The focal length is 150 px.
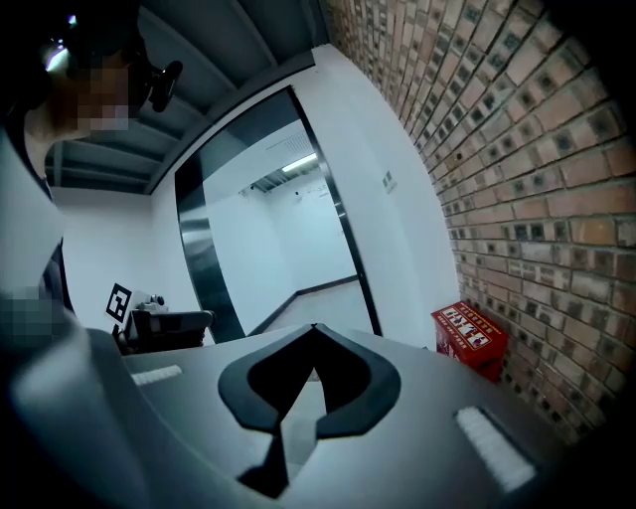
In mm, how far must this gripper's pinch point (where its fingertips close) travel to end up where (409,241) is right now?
854

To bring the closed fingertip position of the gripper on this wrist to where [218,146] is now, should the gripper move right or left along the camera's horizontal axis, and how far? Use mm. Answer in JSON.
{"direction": "left", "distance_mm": 1136}

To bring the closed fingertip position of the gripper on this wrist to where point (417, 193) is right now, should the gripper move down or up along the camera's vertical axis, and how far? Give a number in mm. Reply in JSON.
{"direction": "up", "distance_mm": 354}

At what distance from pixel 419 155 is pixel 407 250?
21.79 inches

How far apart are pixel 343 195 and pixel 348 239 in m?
0.29

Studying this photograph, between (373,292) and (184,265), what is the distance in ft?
6.34

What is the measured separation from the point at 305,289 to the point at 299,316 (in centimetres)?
139.6

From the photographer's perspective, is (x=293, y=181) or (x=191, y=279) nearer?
(x=191, y=279)

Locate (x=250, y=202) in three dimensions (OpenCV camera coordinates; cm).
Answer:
(-162.2, -117.6, 346.9)

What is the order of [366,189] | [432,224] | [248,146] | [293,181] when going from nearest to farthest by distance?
1. [432,224]
2. [366,189]
3. [248,146]
4. [293,181]

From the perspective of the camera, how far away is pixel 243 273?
2.62 meters

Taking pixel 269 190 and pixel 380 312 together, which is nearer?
pixel 380 312

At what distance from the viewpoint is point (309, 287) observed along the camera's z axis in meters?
4.18

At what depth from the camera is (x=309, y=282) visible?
4176mm

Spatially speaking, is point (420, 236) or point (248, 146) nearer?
point (420, 236)

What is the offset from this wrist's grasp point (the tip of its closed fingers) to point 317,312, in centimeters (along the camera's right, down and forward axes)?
(2.5, 114.6, 264.1)

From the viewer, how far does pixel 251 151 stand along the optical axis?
1.80 m

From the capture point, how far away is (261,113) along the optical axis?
1.17 m

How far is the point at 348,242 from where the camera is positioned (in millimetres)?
956

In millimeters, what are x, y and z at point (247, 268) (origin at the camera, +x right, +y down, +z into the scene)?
(-1326, 370, 2757)

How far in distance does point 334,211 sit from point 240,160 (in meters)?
2.59

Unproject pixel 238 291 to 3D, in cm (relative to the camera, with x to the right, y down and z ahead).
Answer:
(-133.3, 72.3, 238.0)

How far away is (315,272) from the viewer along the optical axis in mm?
4117

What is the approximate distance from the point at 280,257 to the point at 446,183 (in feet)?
12.94

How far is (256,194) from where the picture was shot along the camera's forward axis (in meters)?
3.83

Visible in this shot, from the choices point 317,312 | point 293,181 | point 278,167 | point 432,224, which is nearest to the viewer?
point 432,224

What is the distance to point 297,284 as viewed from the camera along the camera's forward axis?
13.997 feet
